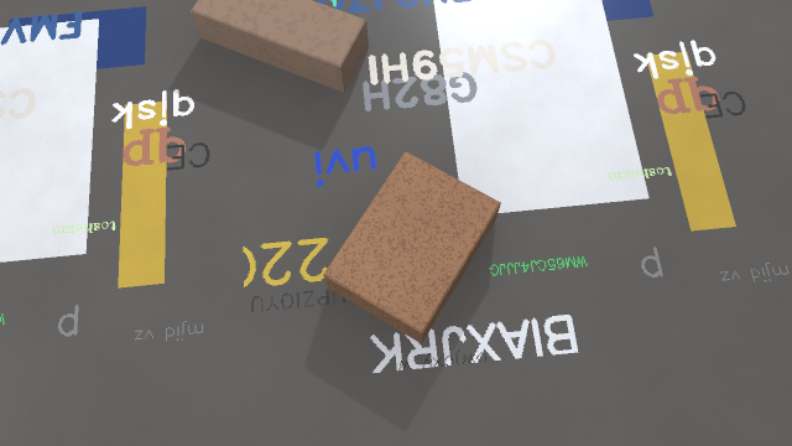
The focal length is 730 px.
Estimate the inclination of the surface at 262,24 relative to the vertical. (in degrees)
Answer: around 90 deg
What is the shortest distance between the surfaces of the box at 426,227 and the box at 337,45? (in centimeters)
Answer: around 5.3 centimeters
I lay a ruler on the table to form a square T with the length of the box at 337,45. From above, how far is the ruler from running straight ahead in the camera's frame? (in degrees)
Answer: around 24 deg
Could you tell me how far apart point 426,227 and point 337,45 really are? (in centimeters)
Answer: around 10.1 centimeters
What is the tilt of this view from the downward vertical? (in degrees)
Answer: around 21 deg
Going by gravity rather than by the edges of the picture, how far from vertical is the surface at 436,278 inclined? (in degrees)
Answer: around 90 deg
